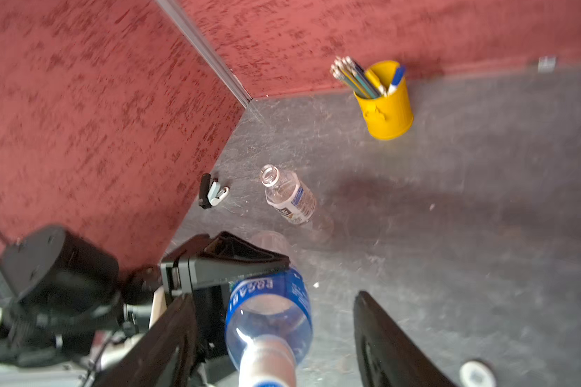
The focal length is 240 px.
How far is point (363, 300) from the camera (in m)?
0.087
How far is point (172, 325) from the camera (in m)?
0.078
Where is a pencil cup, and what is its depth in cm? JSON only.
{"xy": [387, 112], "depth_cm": 45.3}
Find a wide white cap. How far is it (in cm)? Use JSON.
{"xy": [268, 359], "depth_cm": 12.2}
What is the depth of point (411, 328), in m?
0.340
